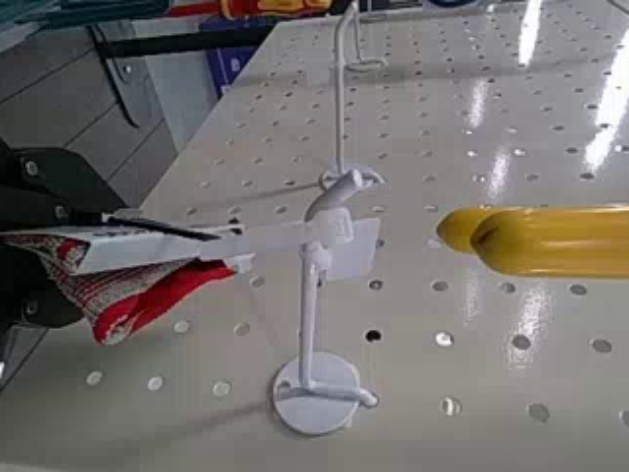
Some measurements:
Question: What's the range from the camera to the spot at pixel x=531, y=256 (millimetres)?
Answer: 69 millimetres

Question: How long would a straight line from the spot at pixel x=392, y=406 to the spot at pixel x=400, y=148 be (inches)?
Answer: 7.3 inches

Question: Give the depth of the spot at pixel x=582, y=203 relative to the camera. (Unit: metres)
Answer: 0.226 metres

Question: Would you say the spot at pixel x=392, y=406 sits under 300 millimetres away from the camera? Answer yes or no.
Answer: yes

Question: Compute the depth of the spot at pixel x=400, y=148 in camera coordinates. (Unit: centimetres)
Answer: 29.2 centimetres

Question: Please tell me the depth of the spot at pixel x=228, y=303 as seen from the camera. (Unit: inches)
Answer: 8.0 inches

